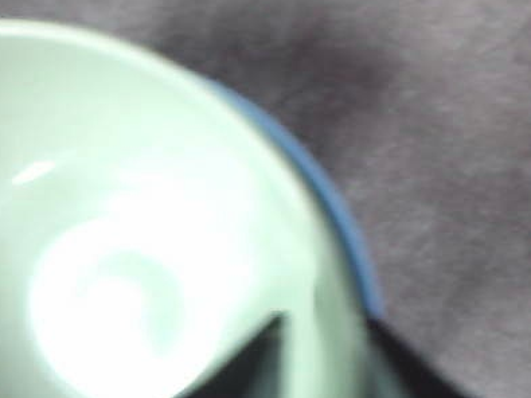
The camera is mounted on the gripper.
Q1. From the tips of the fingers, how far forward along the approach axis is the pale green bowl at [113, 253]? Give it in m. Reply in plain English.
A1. The gripper's remaining advance to be level with the pale green bowl at [113, 253] is 0.049 m.

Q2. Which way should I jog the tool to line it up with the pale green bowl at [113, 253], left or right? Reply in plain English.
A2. Compared with the jaws, the pale green bowl at [113, 253] is off to the left.

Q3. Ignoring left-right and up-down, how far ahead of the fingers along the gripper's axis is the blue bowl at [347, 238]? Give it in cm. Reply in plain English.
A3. The remaining forward travel before the fingers are even with the blue bowl at [347, 238] is 0.8 cm.

